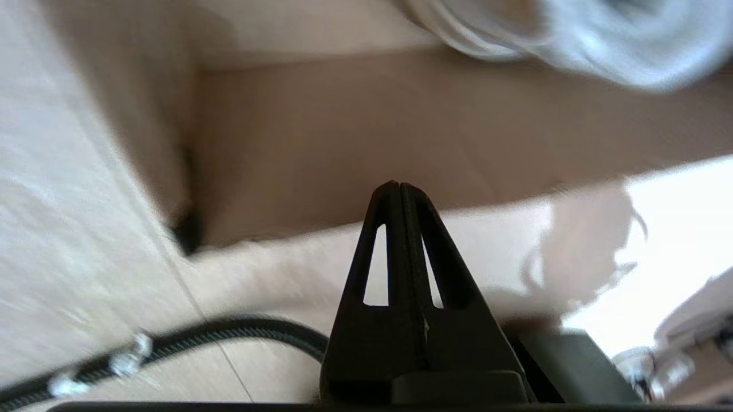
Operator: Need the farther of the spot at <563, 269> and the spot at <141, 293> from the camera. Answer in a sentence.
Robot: The spot at <563, 269>, it's more distant.
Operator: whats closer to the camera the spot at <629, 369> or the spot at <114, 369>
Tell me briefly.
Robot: Closer: the spot at <114, 369>
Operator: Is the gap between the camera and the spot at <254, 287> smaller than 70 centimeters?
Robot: yes
